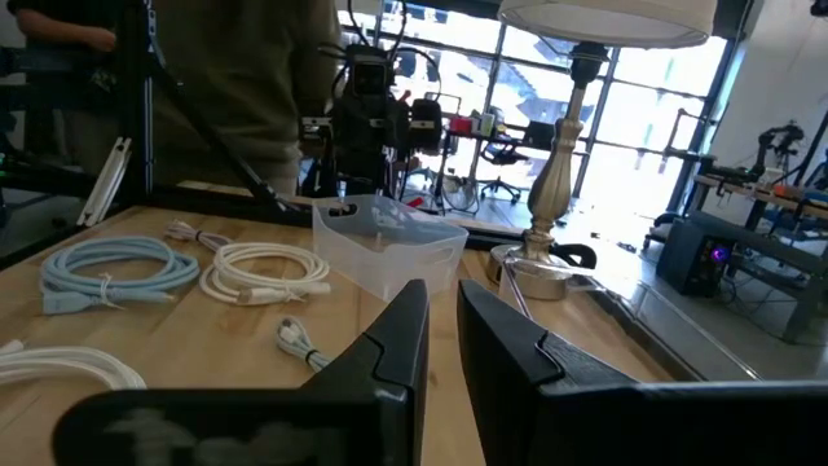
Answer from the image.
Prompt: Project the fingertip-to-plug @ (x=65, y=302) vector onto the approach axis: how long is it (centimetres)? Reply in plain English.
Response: The gripper's remaining advance to be level with the plug @ (x=65, y=302) is 23.9 cm.

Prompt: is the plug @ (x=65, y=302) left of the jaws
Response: Yes.

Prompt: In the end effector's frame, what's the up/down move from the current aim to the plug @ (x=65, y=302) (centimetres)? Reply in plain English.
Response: According to the wrist camera, the plug @ (x=65, y=302) sits relative to the claw's center line at 14.0 cm down.

